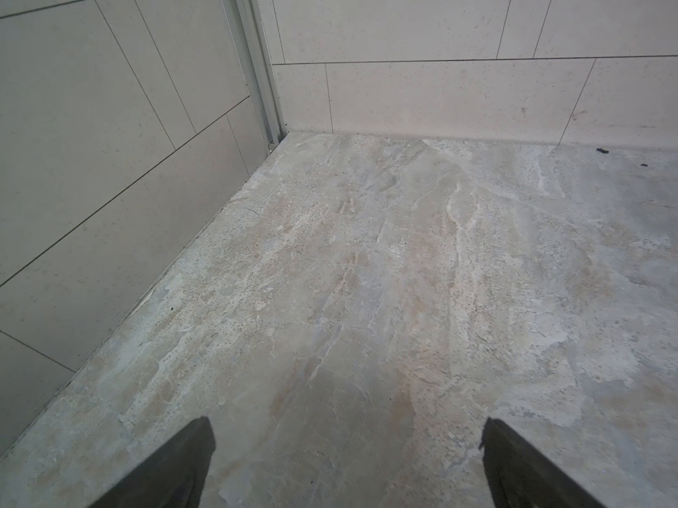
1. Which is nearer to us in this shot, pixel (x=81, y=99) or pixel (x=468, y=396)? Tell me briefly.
Pixel (x=468, y=396), I think.
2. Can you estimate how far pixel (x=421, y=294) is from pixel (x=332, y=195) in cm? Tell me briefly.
Roughly 14.9 cm.
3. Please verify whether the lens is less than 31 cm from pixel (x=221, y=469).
yes
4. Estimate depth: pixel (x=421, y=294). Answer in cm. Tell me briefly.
Somewhere near 20.9 cm.
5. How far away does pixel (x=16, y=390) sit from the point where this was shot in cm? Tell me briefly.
Somewhere near 21.8 cm.
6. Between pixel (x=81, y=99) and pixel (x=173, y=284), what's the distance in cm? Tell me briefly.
~15.2 cm
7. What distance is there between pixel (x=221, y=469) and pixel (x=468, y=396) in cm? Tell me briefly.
Estimated: 14.2 cm.
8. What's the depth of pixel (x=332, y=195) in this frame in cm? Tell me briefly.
Roughly 30.8 cm from the viewpoint.
